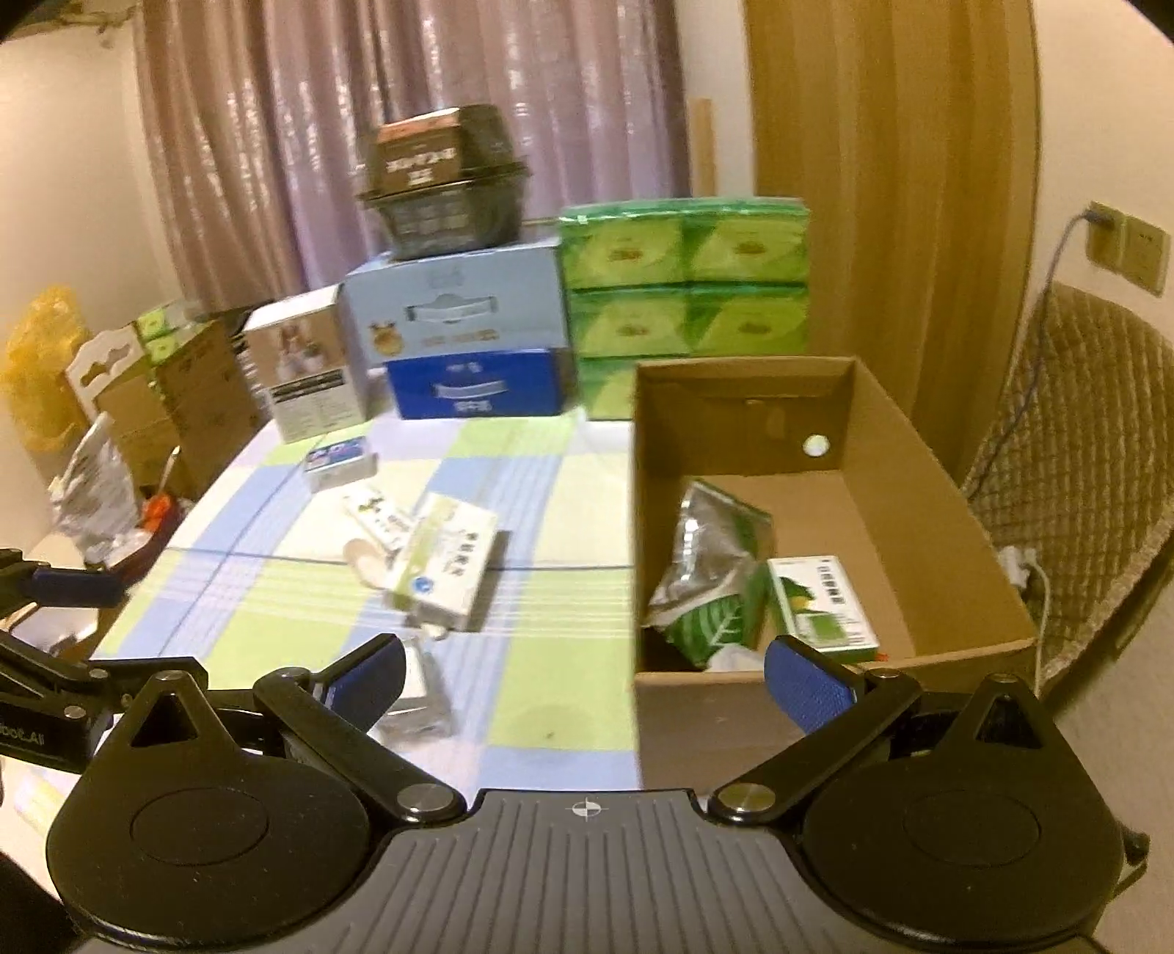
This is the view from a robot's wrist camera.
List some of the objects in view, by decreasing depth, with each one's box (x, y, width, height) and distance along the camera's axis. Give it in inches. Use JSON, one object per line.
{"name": "open cardboard box", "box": [95, 322, 168, 178], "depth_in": 46.2}
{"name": "dark blue box", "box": [384, 349, 179, 70], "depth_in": 26.4}
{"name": "white brown box", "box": [244, 285, 124, 158], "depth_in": 25.8}
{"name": "green tissue pack", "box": [577, 358, 60, 62], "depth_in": 25.2}
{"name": "small blue white box", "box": [303, 437, 75, 55], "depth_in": 24.0}
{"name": "light blue box", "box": [343, 238, 225, 129], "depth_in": 23.7}
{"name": "open cardboard box", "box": [632, 357, 403, 436], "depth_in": 20.7}
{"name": "green tissue pack", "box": [560, 197, 249, 93], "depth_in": 19.8}
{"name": "clear plastic package", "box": [370, 630, 85, 118], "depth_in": 13.8}

